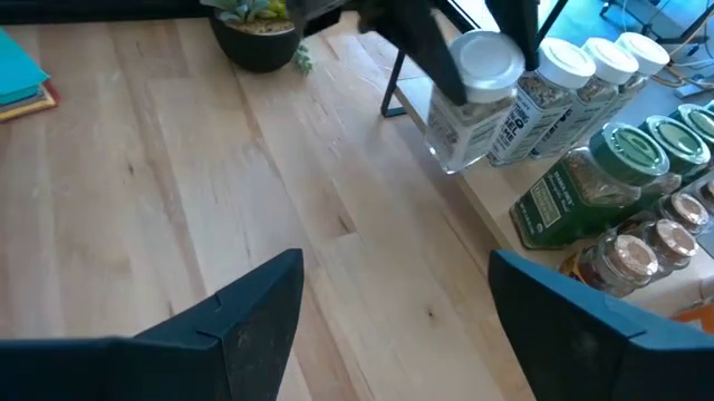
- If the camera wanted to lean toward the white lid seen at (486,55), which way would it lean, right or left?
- right
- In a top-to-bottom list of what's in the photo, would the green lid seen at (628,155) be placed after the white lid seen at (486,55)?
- yes
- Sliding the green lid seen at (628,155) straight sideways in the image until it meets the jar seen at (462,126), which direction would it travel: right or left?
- left
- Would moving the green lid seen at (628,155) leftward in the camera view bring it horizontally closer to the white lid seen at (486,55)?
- yes
